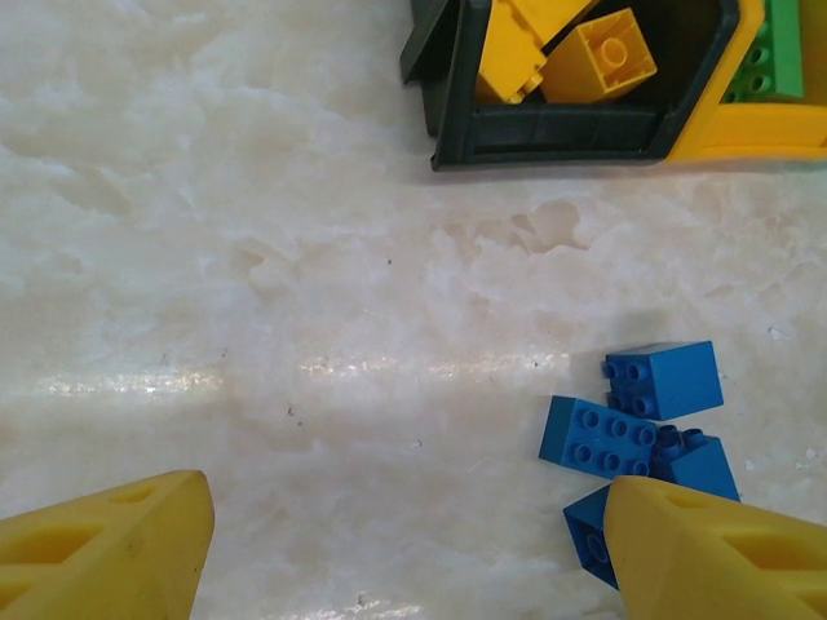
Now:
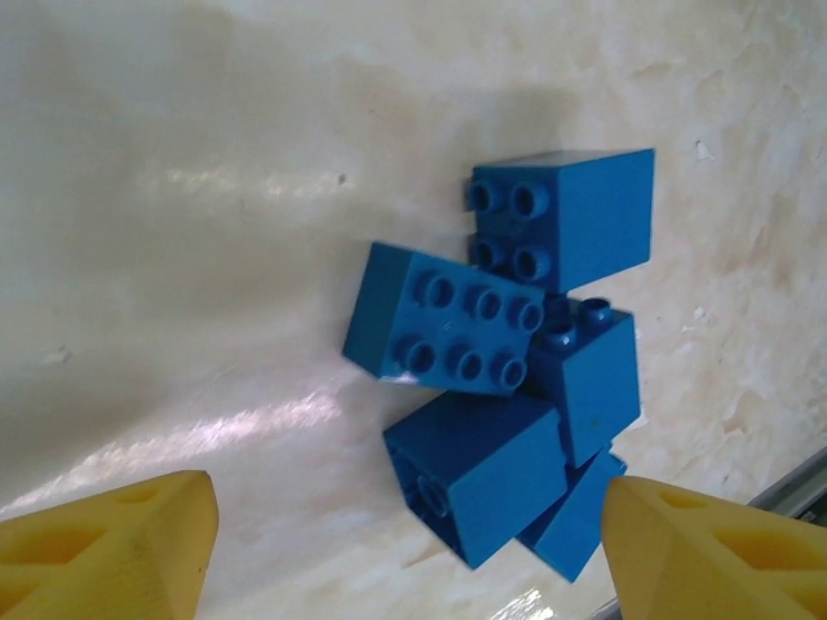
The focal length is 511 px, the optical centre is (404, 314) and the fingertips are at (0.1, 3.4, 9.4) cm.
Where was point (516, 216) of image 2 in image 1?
[631, 380]
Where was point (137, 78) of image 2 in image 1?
[453, 327]
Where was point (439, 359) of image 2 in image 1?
[594, 456]
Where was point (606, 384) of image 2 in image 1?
[707, 482]
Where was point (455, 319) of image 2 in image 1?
[601, 435]
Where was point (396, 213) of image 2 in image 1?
[564, 381]
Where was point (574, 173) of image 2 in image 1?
[659, 357]
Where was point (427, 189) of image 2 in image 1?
[581, 368]
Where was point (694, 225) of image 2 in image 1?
[784, 384]
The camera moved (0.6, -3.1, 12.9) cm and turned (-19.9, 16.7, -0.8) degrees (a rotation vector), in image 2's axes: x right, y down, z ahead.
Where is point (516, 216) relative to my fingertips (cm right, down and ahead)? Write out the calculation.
In image 1: (631, 380)
Lens distortion: too large to triangulate
Depth ≈ 12.8 cm
Right of the camera = (x - centre x) × depth / focal length = (516 - 404) × 12.8 / 511 = 2.8 cm
Down from the camera = (y - centre y) × depth / focal length = (216 - 314) × 12.8 / 511 = -2.5 cm
From the fingertips = (right, down, depth) - fingertips = (2.8, -2.5, 12.8) - (0.1, 3.4, 9.4) = (2.7, -5.9, 3.4) cm
Would closing now pinch that exact spot? no
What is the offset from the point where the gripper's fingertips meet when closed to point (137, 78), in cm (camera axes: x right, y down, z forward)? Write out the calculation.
In image 1: (453, 327)
Lens distortion: small
With the camera's turn undone = (453, 327) rotated by (19.9, -16.7, 0.8) degrees = (301, 141)
Disparity in x = 301 - 137 = 164 px
Pixels from centre = 301 - 404 = -103 px
Depth = (focal length × move right - pixels from centre × move ahead) / disparity = (511 × 0.6 - (-103) × 12.9) / 164 = (306.6 - (-1328.7)) / 164 = 1635.3 / 164 = 10.0 cm
Right of the camera = (x - centre x) × depth / focal length = (137 - 404) × 10.0 / 511 = -5.2 cm
Down from the camera = (y - centre y) × depth / focal length = (78 - 314) × 10.0 / 511 = -4.6 cm
From the fingertips = (right, down, depth) - fingertips = (-5.2, -4.6, 10.0) - (0.1, 3.4, 9.4) = (-5.3, -8.0, 0.6) cm
Would closing now pinch that exact spot? no
